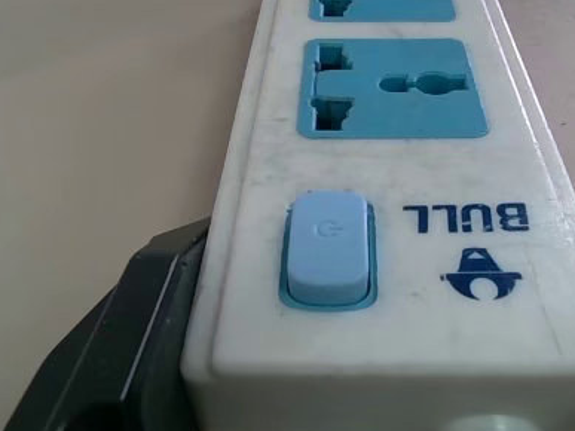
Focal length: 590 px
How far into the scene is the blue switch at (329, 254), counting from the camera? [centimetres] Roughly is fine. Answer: 8 centimetres
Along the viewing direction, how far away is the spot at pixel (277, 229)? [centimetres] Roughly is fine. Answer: 9 centimetres
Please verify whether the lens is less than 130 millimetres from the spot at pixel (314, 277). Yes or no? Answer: yes
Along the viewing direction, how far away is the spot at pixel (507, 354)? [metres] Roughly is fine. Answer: 0.07 metres
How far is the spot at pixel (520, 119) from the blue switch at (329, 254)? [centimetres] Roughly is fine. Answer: 5 centimetres
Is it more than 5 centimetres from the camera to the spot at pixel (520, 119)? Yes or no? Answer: yes
